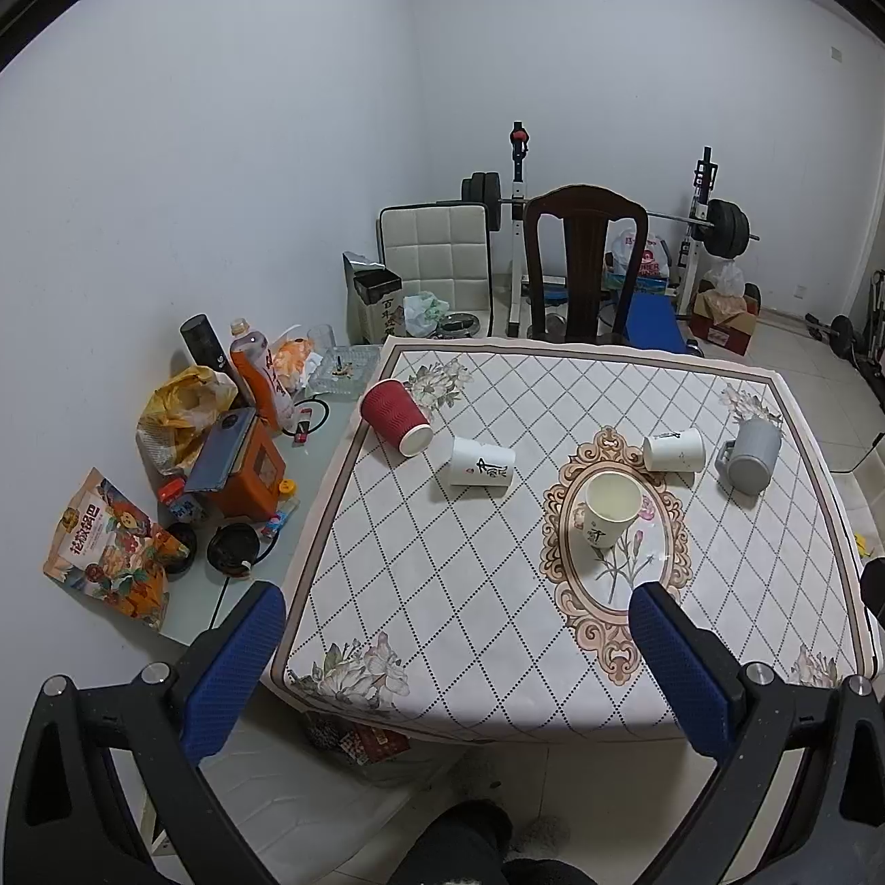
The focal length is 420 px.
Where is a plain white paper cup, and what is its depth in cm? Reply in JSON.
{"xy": [476, 462], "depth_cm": 57.5}
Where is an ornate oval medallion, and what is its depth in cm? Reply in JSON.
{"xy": [596, 582], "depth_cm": 50.3}
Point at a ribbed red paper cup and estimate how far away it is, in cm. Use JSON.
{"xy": [389, 407], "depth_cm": 64.4}
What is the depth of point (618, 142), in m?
1.618
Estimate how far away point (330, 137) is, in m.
0.909
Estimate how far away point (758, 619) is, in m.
0.428
